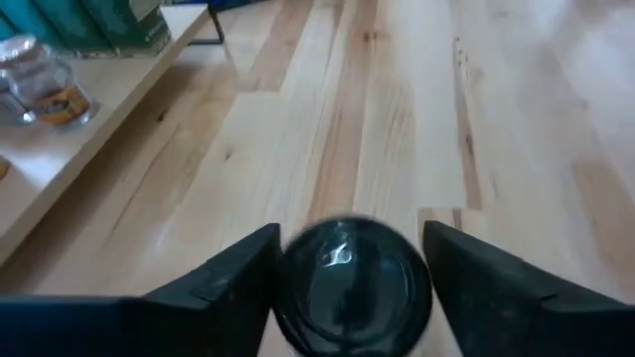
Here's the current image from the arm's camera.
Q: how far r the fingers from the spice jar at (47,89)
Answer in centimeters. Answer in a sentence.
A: The gap from the gripper tips to the spice jar at (47,89) is around 24.9 cm.
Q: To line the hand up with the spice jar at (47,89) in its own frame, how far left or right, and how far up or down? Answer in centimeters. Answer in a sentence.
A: The alignment correction needed for the spice jar at (47,89) in gripper coordinates is 20.4 cm to the left and 4.0 cm up.
